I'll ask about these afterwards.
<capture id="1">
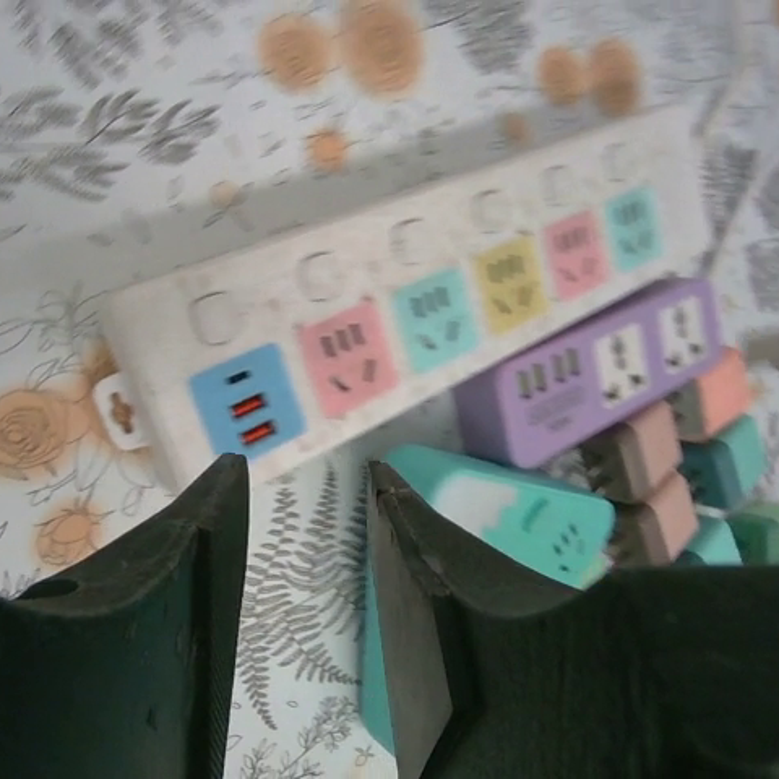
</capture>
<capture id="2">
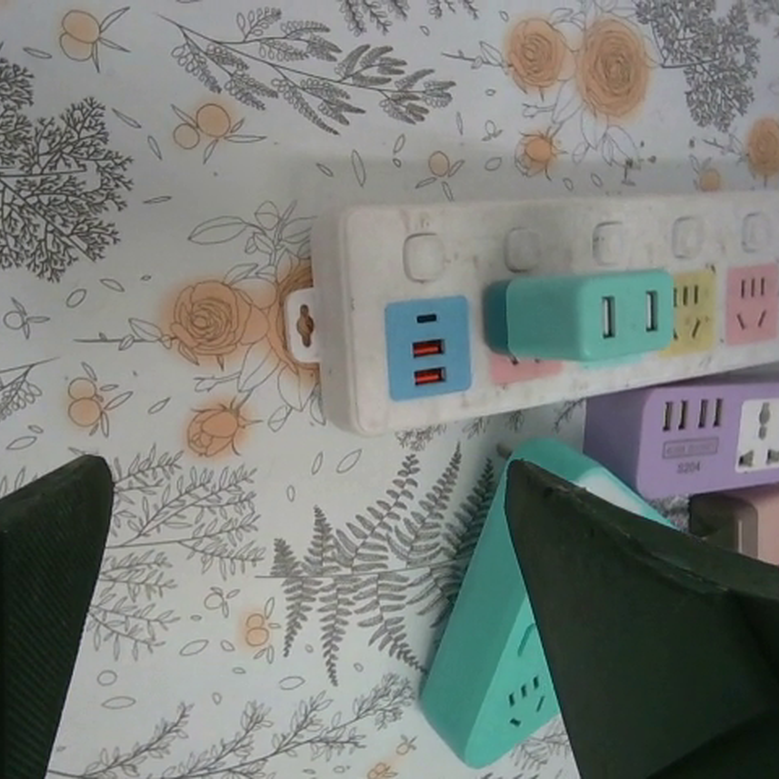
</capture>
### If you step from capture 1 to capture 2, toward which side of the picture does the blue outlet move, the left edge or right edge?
right edge

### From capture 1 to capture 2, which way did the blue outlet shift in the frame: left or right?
right

